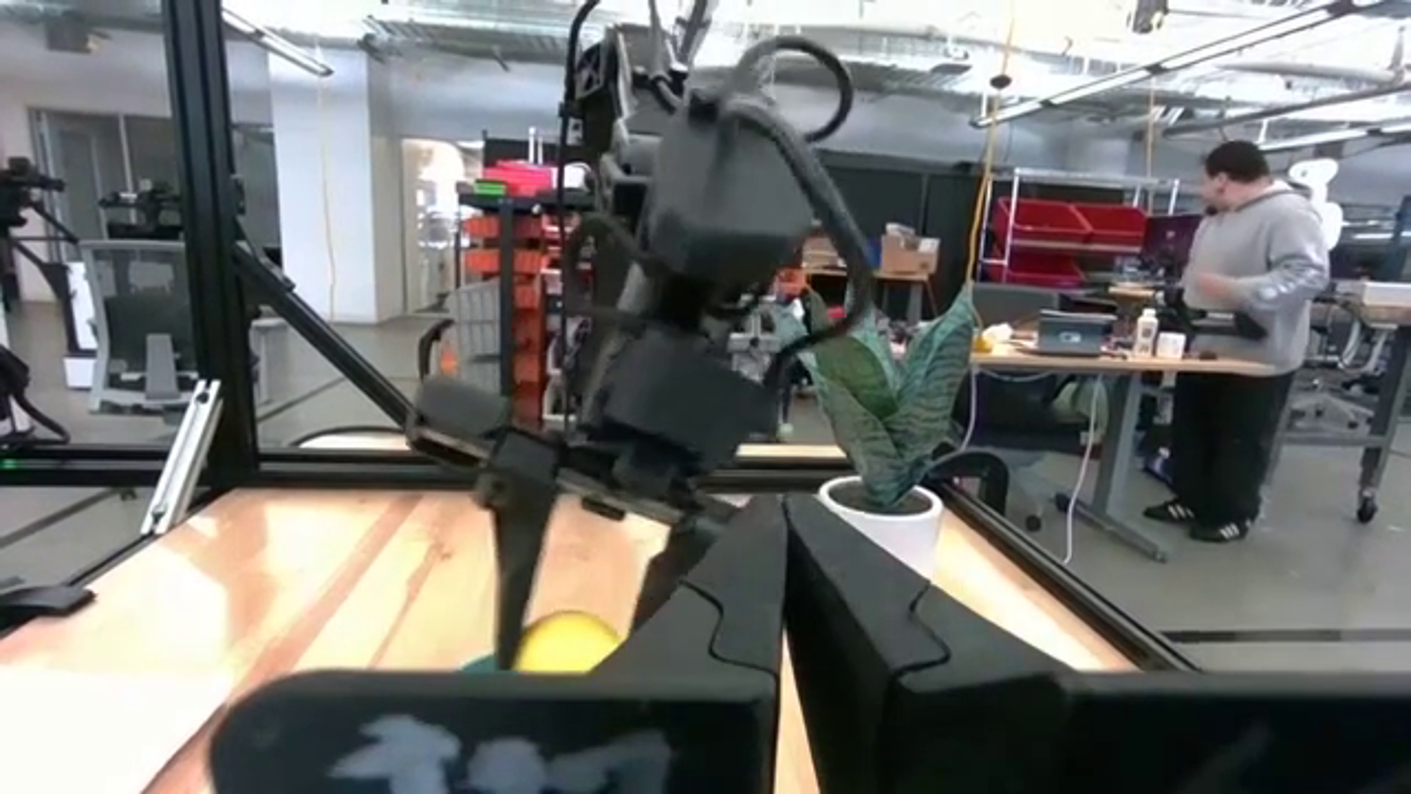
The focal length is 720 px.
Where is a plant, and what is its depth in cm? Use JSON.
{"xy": [885, 398], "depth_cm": 49.4}
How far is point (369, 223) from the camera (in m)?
5.12
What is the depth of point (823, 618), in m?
0.08
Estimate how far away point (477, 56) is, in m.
4.97
